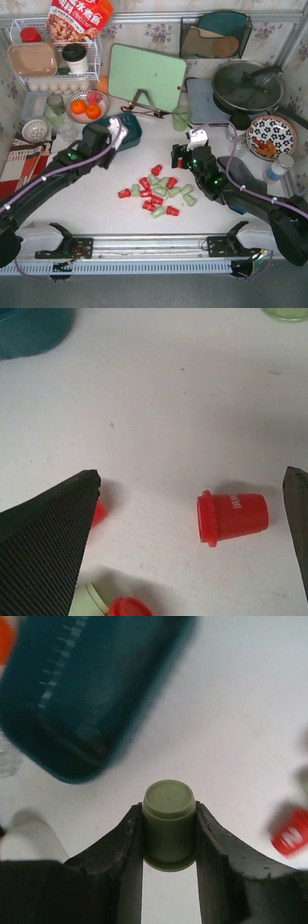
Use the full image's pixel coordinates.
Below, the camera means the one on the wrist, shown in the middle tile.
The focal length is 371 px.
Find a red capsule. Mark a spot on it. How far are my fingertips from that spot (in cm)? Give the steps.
Where the fingertips would meet: at (177, 480), depth ≈ 14.9 cm
Red capsule: at (232, 515), depth ≈ 23.1 cm
Ahead = object depth - fingertip depth = 23.1 - 14.9 = 8.2 cm
Right of the fingertips ≈ 3.1 cm
Down from the fingertips ≈ 3.2 cm
Straight-line distance = √(ahead² + right² + down²) = √(8.2² + 3.1² + 3.2²) = 9.3 cm
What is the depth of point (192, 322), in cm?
32.0
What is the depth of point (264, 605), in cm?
23.4
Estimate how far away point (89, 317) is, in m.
0.334
